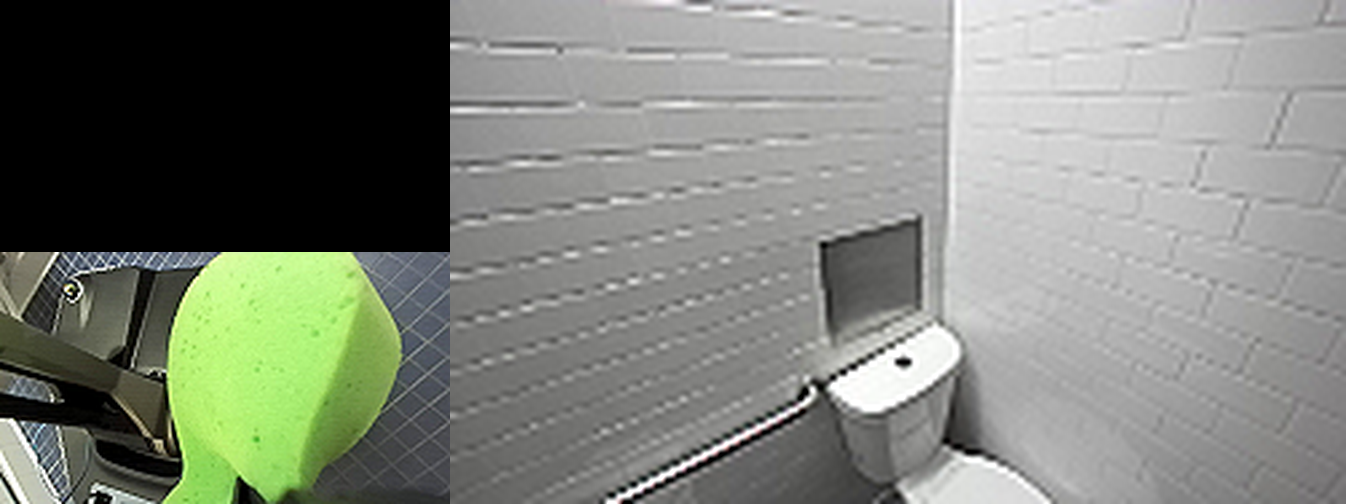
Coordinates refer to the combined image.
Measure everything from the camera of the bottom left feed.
From where this photo was taken, how far away is the point at 403,438?
[1] 55 centimeters
[2] 28 centimeters
1
From where this photo was taken, how far away is the point at 134,272?
[1] 110 centimeters
[2] 51 centimeters
2
From where this photo was taken, how far away is the point at 430,282?
[1] 97 centimeters
[2] 53 centimeters
2
From where this photo was taken, how far away is the point at 39,448?
[1] 147 centimeters
[2] 223 centimeters
[3] 96 centimeters
[4] 63 centimeters
3
From where this photo was taken, how far away is the point at 35,309?
[1] 102 centimeters
[2] 70 centimeters
1
From where this photo was taken, how far away is the point at 427,285?
[1] 31 centimeters
[2] 54 centimeters
2
More than 100 centimeters between the camera and the point at 346,462?
[1] No
[2] Yes
1
